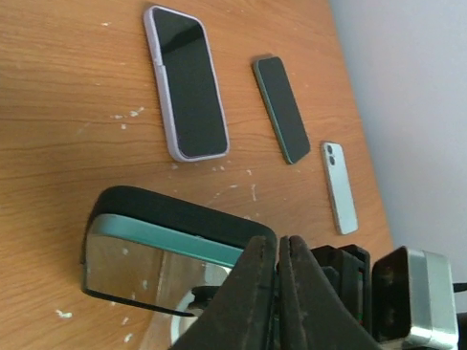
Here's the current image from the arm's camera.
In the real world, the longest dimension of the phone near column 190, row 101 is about 0.152 metres.
